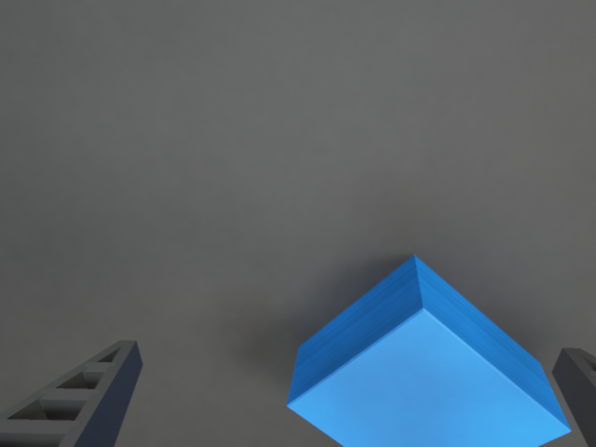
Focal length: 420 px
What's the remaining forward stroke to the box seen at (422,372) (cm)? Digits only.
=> 6.0
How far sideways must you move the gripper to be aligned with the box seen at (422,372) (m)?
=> right: 0.045
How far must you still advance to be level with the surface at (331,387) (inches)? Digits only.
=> 2.5
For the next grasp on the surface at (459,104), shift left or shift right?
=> right
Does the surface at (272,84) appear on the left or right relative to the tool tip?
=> left
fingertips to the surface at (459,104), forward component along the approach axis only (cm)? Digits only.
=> 11.0
